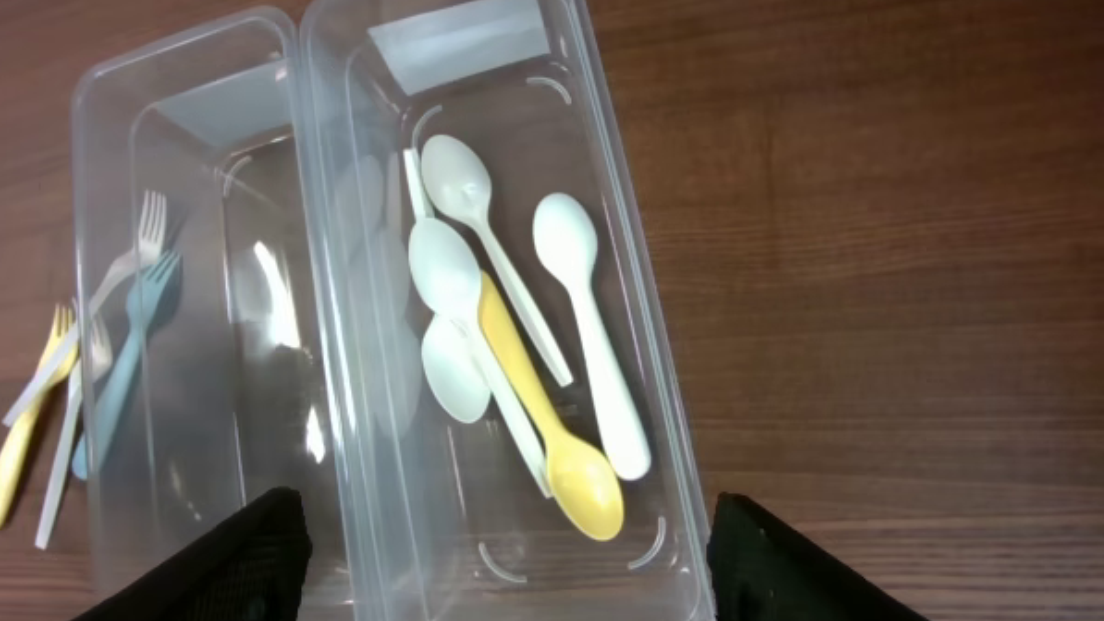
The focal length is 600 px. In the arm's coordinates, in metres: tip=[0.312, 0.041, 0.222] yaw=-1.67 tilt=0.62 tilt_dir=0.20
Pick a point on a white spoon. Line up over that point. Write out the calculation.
White spoon: at (563, 230)
Going straight down, the gripper lands at: (596, 434)
Offset right in the image ≈ -0.016 m
Offset up in the image ≈ 0.108 m
Image right, in the arm's axes = (cos(yaw), sin(yaw)) = (cos(-1.67), sin(-1.67)) = (-0.099, -0.995)
Image up, in the arm's axes = (-sin(yaw), cos(yaw)) = (0.995, -0.099)
Move = offset right * image right + offset up * image up = -0.016 * (-0.099, -0.995) + 0.108 * (0.995, -0.099) = (0.109, 0.005) m
New position = tip + move = (0.312, 0.041) + (0.109, 0.005) = (0.421, 0.046) m
Length of the move = sqrt(0.109^2 + 0.005^2) = 0.109 m
Lined up before the move (within 0.02 m)? 0.109 >= 0.02, so no
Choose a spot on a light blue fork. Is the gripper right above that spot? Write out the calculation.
Light blue fork: at (156, 280)
Going straight down, the gripper lands at: (596, 434)
Offset right in the image ≈ -0.291 m
Offset up in the image ≈ 0.094 m
Image right, in the arm's axes = (cos(yaw), sin(yaw)) = (cos(-1.67), sin(-1.67)) = (-0.099, -0.995)
Image up, in the arm's axes = (-sin(yaw), cos(yaw)) = (0.995, -0.099)
Move = offset right * image right + offset up * image up = -0.291 * (-0.099, -0.995) + 0.094 * (0.995, -0.099) = (0.122, 0.280) m
New position = tip + move = (0.312, 0.041) + (0.122, 0.280) = (0.434, 0.321) m
Length of the move = sqrt(0.122^2 + 0.280^2) = 0.305 m
Lined up (within 0.02 m)? 0.305 >= 0.02, so no
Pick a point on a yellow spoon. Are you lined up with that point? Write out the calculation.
Yellow spoon: at (579, 474)
Going straight down, the gripper lands at: (596, 434)
Offset right in the image ≈ -0.008 m
Offset up in the image ≈ -0.019 m
Image right, in the arm's axes = (cos(yaw), sin(yaw)) = (cos(-1.67), sin(-1.67)) = (-0.099, -0.995)
Image up, in the arm's axes = (-sin(yaw), cos(yaw)) = (0.995, -0.099)
Move = offset right * image right + offset up * image up = -0.008 * (-0.099, -0.995) + (-0.019) * (0.995, -0.099) = (-0.018, 0.010) m
New position = tip + move = (0.312, 0.041) + (-0.018, 0.010) = (0.294, 0.051) m
Length of the move = sqrt((-0.018)^2 + 0.010^2) = 0.021 m
Lined up (within 0.02 m)? 0.021 >= 0.02, so no
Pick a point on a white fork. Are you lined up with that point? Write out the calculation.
White fork: at (98, 337)
Going straight down, the gripper lands at: (596, 434)
Offset right in the image ≈ -0.332 m
Offset up in the image ≈ 0.055 m
Image right, in the arm's axes = (cos(yaw), sin(yaw)) = (cos(-1.67), sin(-1.67)) = (-0.099, -0.995)
Image up, in the arm's axes = (-sin(yaw), cos(yaw)) = (0.995, -0.099)
Move = offset right * image right + offset up * image up = -0.332 * (-0.099, -0.995) + 0.055 * (0.995, -0.099) = (0.088, 0.325) m
New position = tip + move = (0.312, 0.041) + (0.088, 0.325) = (0.400, 0.366) m
Length of the move = sqrt(0.088^2 + 0.325^2) = 0.337 m
Lined up (within 0.02 m)? 0.337 >= 0.02, so no
